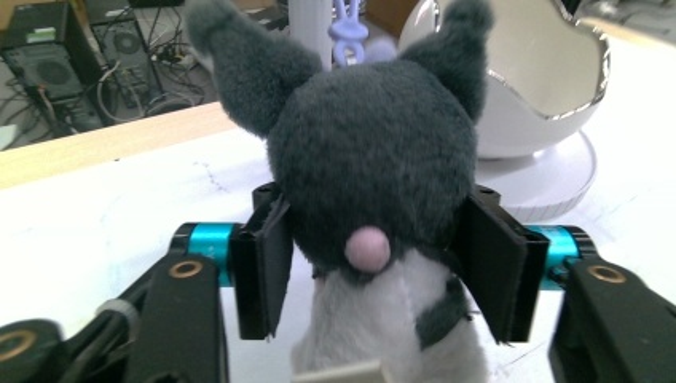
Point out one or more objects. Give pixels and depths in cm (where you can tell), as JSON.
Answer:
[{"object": "lilac clip", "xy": [351, 37]}, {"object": "grey plush", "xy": [375, 160], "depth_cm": 8.9}]

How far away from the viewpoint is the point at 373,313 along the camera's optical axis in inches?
3.30

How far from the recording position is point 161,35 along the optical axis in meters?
1.69

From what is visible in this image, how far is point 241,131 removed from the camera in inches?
11.19

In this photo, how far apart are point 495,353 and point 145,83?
152.8 centimetres

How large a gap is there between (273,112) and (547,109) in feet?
0.75

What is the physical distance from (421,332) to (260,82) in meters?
0.08

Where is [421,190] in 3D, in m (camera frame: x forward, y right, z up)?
(0.090, 0.022, 0.000)

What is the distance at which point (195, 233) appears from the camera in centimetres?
8.4

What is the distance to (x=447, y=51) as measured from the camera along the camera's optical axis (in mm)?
100

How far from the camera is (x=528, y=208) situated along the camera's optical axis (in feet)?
0.71

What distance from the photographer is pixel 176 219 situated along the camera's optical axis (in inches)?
8.55

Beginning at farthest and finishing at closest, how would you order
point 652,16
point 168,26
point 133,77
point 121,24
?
point 652,16, point 168,26, point 133,77, point 121,24

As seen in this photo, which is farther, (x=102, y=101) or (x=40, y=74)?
(x=102, y=101)

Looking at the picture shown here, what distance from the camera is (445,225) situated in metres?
0.09

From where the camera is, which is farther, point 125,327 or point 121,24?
point 121,24

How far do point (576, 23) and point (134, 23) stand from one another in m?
1.40

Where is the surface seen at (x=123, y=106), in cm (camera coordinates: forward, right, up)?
(138.0, -85.7, 33.9)
